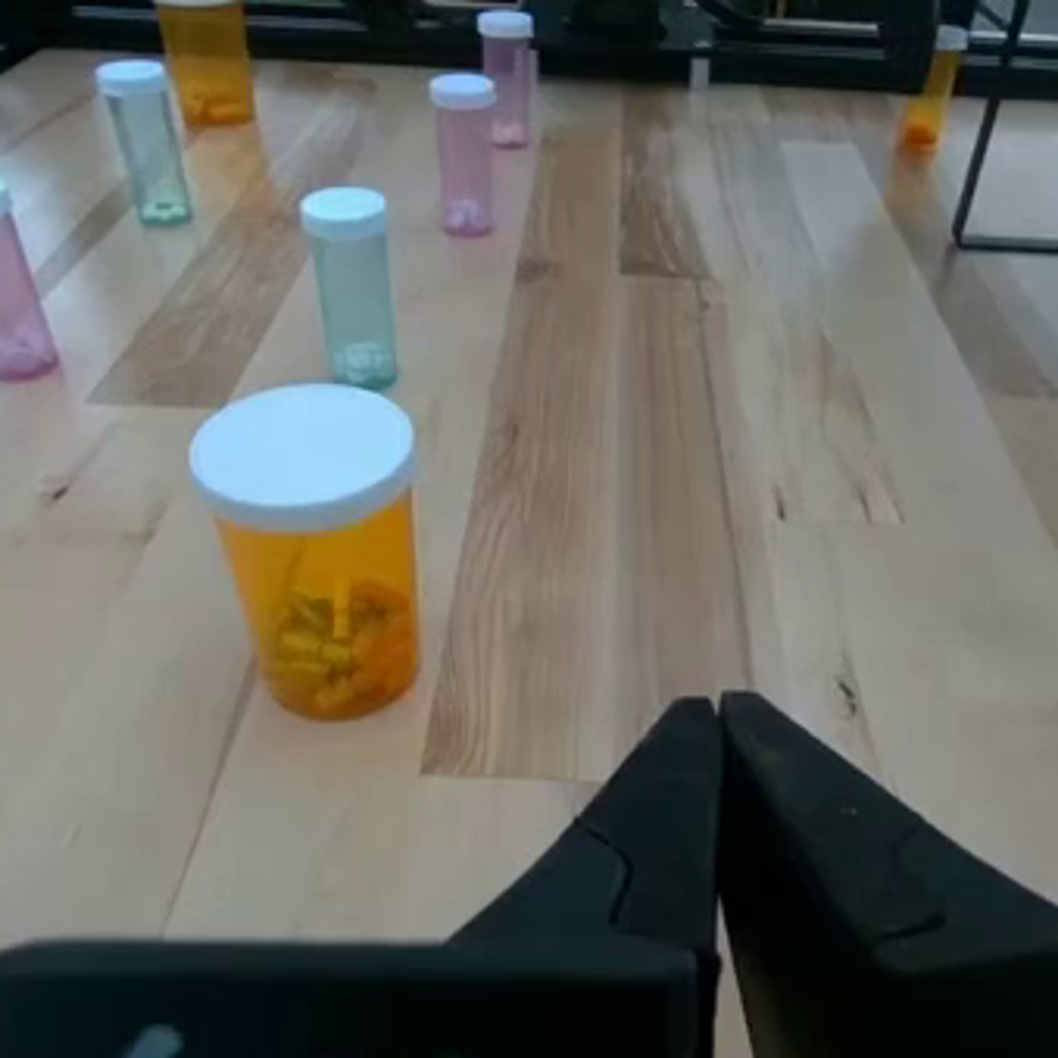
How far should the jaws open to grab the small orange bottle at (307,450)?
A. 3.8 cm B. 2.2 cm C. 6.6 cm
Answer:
A
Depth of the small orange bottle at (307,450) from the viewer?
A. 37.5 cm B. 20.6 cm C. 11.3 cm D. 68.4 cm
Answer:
B
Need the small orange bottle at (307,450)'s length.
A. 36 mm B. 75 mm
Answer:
B
